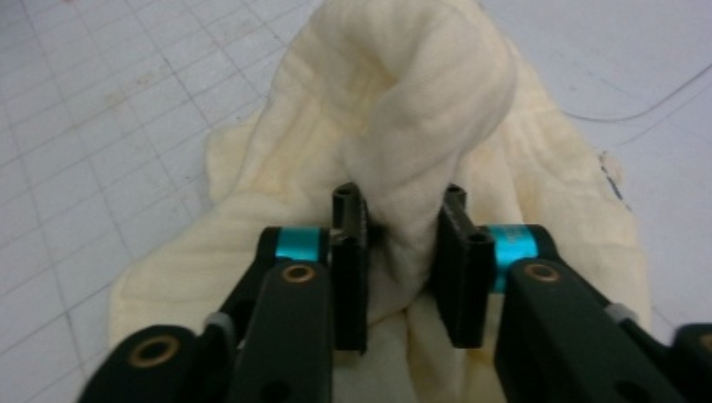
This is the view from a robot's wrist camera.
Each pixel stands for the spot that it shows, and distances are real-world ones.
The estimated distance from the point at (577, 44) to the point at (178, 339) is 17.2 cm.
Between the cloth seen at (423, 102) and the point at (246, 63), the one lying at greater depth is the point at (246, 63).
Comparing the point at (344, 205) and the point at (79, 207), the more distant object is the point at (79, 207).
The point at (178, 339) and the point at (660, 109) differ in depth, and the closer of them is the point at (178, 339).
As far as I can tell, the point at (262, 67) is 16.5 cm from the camera.
